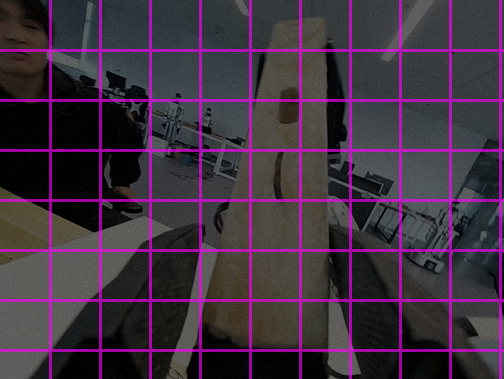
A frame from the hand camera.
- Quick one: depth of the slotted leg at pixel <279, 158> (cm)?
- 10.0 cm
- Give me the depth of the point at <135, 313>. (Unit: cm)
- 5.5 cm
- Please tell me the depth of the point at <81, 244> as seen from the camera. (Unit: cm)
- 52.9 cm
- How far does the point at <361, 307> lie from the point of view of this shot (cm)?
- 6.8 cm
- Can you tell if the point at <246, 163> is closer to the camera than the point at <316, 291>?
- nope
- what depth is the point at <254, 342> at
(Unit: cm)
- 7.4 cm
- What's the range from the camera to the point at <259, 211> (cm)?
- 9.0 cm
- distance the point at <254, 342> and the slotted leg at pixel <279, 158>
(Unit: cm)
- 6.8 cm
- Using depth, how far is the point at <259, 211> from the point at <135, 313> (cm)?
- 5.0 cm
